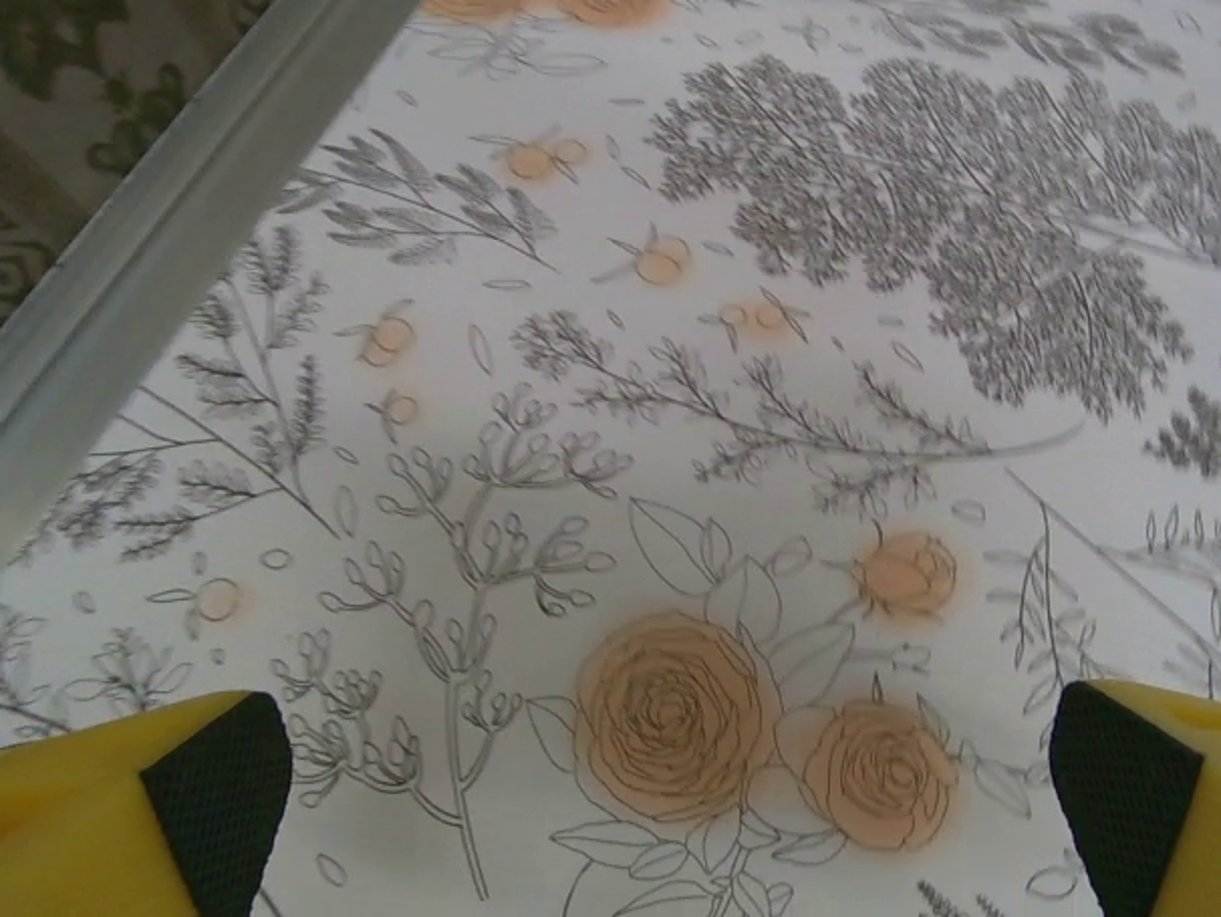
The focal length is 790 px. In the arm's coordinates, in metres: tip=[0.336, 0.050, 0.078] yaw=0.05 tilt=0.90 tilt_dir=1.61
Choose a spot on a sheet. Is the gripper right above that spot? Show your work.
Sheet: pixel (740, 373)
Where the gripper would land: (662, 756)
Gap right in the picture ≈ 0.019 m
Gap up in the picture ≈ 0.083 m
Picture right, in the arm's axes = (cos(yaw), sin(yaw)) = (cos(0.05), sin(0.05)) = (0.999, 0.050)
Picture up, in the arm's axes = (-sin(yaw), cos(yaw)) = (-0.050, 0.999)
Move = gap right · picture right + gap up · picture up = 0.019 · (0.999, 0.050) + 0.083 · (-0.050, 0.999) = (0.015, 0.084) m
Target = tip + move = (0.336, 0.050) + (0.015, 0.084) = (0.351, 0.134) m
Distance to move = √(0.015² + 0.084²) = 0.085 m
Lined up (within 0.02 m)? 0.085 ≥ 0.02, so no
